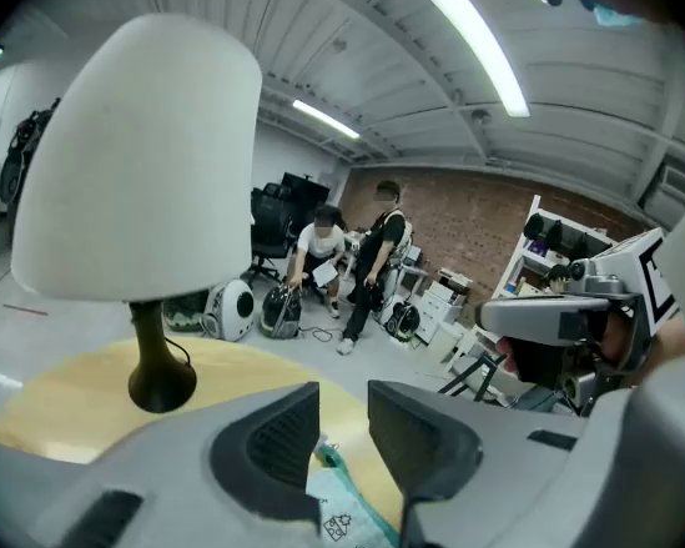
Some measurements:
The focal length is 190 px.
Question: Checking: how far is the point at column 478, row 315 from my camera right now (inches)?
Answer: It's about 5.5 in away.

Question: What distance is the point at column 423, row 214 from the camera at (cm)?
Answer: Looks like 314.3 cm.

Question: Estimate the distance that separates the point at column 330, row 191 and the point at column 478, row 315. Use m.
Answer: It's about 5.429 m.

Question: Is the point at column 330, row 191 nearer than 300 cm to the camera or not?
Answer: nope

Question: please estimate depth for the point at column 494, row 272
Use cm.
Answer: 210.9 cm.

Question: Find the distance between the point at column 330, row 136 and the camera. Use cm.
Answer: Maybe 379.3 cm.

